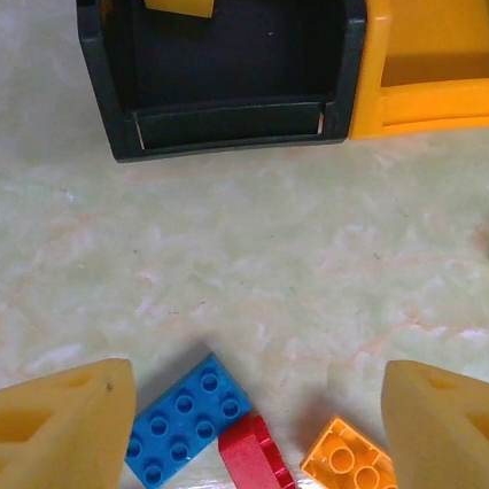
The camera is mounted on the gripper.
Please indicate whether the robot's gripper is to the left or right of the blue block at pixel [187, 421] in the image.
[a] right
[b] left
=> [a] right
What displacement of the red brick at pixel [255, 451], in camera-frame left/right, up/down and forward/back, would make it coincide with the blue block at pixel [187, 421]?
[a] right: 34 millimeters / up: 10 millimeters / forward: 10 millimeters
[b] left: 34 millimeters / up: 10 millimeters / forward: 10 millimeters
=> [b] left: 34 millimeters / up: 10 millimeters / forward: 10 millimeters
